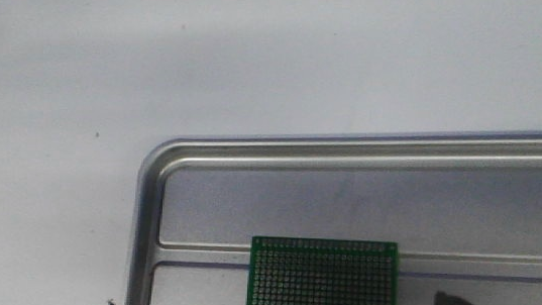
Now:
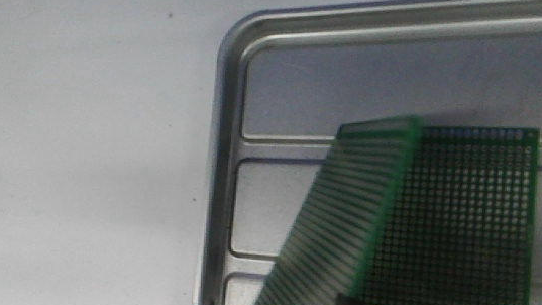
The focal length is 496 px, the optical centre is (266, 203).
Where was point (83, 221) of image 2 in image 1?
out of view
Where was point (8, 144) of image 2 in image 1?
out of view
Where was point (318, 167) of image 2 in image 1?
[226, 270]
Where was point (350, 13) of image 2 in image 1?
[251, 145]
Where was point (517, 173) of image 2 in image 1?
[381, 278]
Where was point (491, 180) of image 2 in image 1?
[362, 283]
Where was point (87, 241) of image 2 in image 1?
out of view
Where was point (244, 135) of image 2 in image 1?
[160, 242]
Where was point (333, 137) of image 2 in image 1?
[237, 245]
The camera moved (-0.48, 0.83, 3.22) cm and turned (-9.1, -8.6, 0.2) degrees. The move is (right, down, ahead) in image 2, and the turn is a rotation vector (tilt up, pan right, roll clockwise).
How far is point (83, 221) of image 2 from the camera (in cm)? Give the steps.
In image 1: out of view, so can't triangulate
Depth ≈ 22.0 cm
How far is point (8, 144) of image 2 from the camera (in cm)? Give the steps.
In image 1: out of view, so can't triangulate
Depth ≈ 23.8 cm
